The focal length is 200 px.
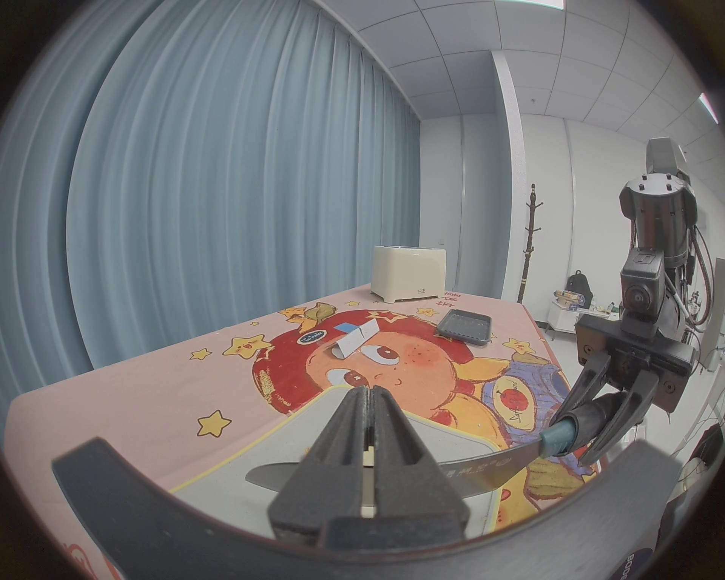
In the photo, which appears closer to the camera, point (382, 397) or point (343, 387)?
point (382, 397)

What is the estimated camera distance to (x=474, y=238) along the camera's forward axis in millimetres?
2381

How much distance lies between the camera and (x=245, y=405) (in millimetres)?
178

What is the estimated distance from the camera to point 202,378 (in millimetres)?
204

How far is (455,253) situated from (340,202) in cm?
194.1

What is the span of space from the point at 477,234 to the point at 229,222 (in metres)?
2.690

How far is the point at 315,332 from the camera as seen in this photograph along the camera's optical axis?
37.1cm

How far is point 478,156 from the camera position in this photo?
208.6cm

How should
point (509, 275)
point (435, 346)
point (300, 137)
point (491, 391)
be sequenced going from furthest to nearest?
1. point (509, 275)
2. point (300, 137)
3. point (435, 346)
4. point (491, 391)

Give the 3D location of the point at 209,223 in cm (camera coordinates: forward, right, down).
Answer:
(65.4, -61.7, -26.6)

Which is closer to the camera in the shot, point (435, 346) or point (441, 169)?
point (435, 346)

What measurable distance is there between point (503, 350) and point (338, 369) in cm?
29.0

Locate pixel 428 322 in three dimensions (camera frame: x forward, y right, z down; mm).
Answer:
(430, 151, 77)

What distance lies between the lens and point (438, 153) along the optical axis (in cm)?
235.5

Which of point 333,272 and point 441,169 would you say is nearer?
point 333,272

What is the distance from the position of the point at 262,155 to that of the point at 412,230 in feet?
6.798

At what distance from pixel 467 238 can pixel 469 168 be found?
96.6cm

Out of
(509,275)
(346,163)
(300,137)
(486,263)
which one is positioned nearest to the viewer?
(300,137)

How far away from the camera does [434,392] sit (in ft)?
0.709

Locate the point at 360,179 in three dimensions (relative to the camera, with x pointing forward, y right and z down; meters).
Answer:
(1.415, -0.008, -0.846)

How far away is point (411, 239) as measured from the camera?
8.232ft

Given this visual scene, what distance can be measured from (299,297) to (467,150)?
9.303ft

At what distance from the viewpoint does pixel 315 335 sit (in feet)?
1.165
